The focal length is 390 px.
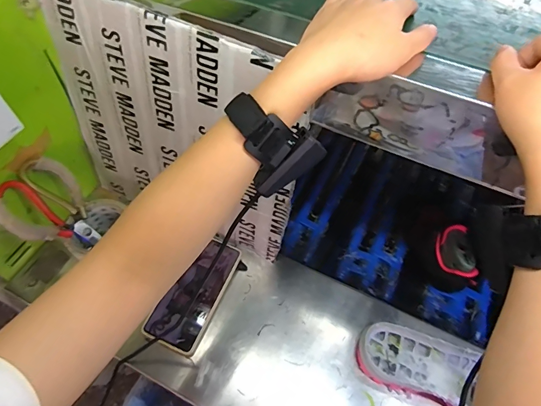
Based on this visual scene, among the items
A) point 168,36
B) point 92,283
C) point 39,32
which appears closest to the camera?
point 92,283

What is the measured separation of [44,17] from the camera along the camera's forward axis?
0.456 m

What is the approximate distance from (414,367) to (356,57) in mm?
411

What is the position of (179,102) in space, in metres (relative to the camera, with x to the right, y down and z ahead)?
(-0.109, -0.120, 0.456)

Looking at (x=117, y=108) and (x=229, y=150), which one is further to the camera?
(x=117, y=108)

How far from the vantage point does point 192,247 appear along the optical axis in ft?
1.023

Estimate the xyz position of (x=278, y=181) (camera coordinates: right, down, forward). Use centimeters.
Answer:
(0.7, -1.9, 35.2)

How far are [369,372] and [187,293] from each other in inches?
10.76

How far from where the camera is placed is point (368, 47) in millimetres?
302

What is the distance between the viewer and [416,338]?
53.2cm

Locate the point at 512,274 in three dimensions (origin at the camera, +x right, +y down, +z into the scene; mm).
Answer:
(172, 51, 277)

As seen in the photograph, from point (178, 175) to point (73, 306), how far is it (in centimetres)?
12.1

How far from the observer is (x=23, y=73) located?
18.67 inches

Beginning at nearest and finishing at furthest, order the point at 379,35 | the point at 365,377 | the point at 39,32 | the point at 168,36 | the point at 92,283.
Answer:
the point at 92,283 < the point at 379,35 < the point at 168,36 < the point at 39,32 < the point at 365,377

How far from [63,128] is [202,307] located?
32.9 centimetres

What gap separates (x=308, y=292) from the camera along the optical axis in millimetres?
593

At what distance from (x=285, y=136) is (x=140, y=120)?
280 millimetres

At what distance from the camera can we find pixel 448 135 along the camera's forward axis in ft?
2.568

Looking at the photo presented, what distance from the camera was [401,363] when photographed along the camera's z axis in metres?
0.513

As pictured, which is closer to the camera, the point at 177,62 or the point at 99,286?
the point at 99,286

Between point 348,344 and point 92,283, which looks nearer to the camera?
point 92,283

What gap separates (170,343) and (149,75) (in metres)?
0.347

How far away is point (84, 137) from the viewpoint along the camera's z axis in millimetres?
580
